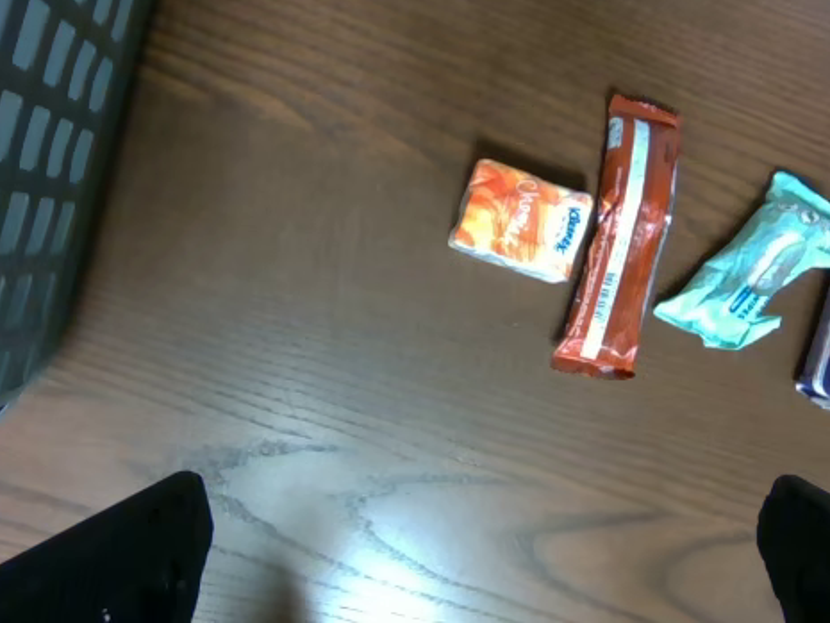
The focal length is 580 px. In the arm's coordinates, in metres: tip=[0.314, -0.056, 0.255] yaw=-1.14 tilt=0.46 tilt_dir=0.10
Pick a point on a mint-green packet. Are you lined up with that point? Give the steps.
Mint-green packet: at (800, 236)
Spot straight below the gripper: (410, 347)
Gap right in the picture ≈ 0.228 m
Gap up in the picture ≈ 0.069 m
Picture right, in the arm's axes = (cos(yaw), sin(yaw)) = (cos(-1.14), sin(-1.14)) = (0.418, -0.909)
Picture up, in the arm's axes = (-sin(yaw), cos(yaw)) = (0.909, 0.418)
Move = gap right × picture right + gap up × picture up = 0.228 × (0.418, -0.909) + 0.069 × (0.909, 0.418) = (0.158, -0.178) m
Goal = tip + move = (0.314, -0.056) + (0.158, -0.178) = (0.472, -0.234) m
Length of the move = √(0.158² + (-0.178)²) = 0.238 m
Lined up (within 0.02 m)? 0.238 ≥ 0.02, so no
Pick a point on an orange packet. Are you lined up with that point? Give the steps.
Orange packet: at (597, 348)
Spot straight below the gripper: (410, 347)
Gap right in the picture ≈ 0.110 m
Gap up in the picture ≈ 0.001 m
Picture right, in the arm's axes = (cos(yaw), sin(yaw)) = (cos(-1.14), sin(-1.14)) = (0.418, -0.909)
Picture up, in the arm's axes = (-sin(yaw), cos(yaw)) = (0.909, 0.418)
Move = gap right × picture right + gap up × picture up = 0.110 × (0.418, -0.909) + 0.001 × (0.909, 0.418) = (0.047, -0.100) m
Goal = tip + move = (0.314, -0.056) + (0.047, -0.100) = (0.361, -0.156) m
Length of the move = √(0.047² + (-0.100)²) = 0.110 m
Lined up (within 0.02 m)? 0.110 ≥ 0.02, so no
